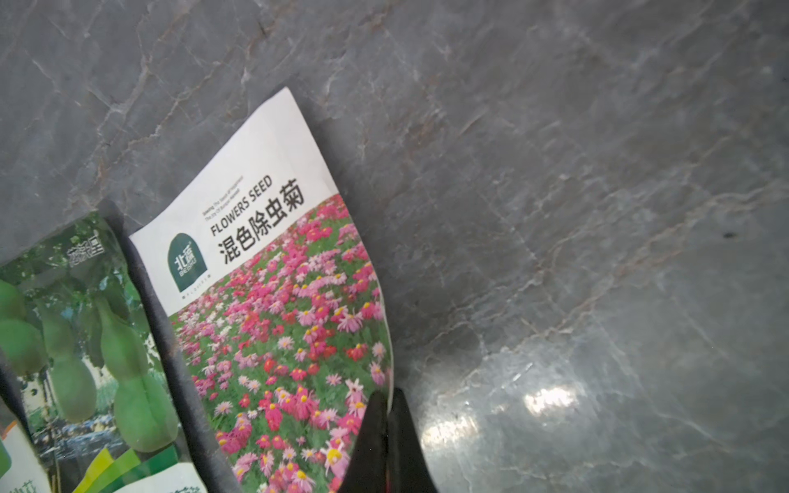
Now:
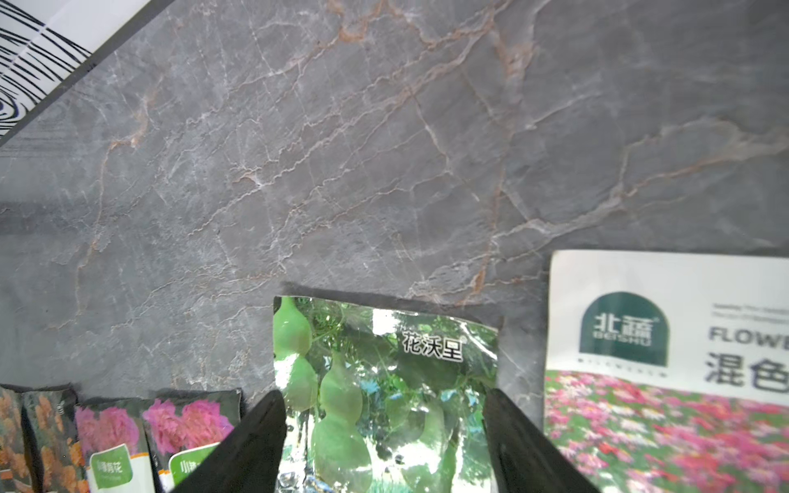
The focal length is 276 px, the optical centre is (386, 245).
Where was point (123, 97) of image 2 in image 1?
out of view
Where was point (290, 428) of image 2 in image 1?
[34, 391]
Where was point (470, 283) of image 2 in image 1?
[87, 185]
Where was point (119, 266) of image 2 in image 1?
out of view
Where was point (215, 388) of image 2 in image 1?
out of view
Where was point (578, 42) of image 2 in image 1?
out of view
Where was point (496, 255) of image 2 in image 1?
[91, 154]
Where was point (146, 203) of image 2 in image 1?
out of view
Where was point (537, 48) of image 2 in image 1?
out of view
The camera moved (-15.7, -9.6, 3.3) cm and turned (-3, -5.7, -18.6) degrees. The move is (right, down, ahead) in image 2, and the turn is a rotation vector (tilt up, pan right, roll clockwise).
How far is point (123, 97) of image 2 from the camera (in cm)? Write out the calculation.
Same point in image 1: out of view, so can't triangulate
Depth: about 19.5 cm
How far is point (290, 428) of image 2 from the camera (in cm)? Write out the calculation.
Same point in image 1: (34, 391)
Lens distortion: small, but non-square pixels can throw off triangulation
Depth: about 16.0 cm
